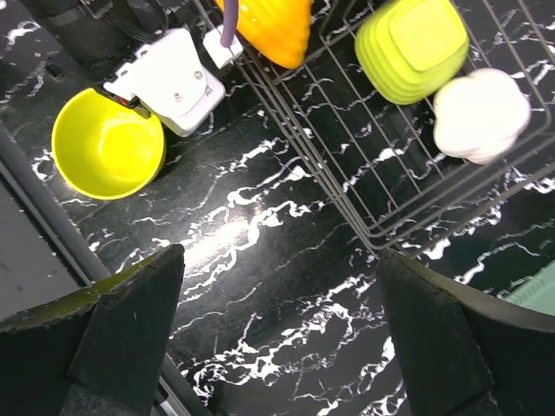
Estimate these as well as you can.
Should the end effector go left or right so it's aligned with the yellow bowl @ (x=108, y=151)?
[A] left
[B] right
A

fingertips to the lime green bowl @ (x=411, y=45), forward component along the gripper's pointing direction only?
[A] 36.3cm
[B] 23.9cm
B

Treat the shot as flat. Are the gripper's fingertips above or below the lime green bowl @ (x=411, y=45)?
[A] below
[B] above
A

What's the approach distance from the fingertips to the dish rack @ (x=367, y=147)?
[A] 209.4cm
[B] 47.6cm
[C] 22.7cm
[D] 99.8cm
C

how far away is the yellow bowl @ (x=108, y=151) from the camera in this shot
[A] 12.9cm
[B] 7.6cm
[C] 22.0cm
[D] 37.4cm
D

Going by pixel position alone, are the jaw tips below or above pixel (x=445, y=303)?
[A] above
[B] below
A

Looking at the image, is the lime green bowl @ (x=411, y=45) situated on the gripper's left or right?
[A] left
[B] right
B

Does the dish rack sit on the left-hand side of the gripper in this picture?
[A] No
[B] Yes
A

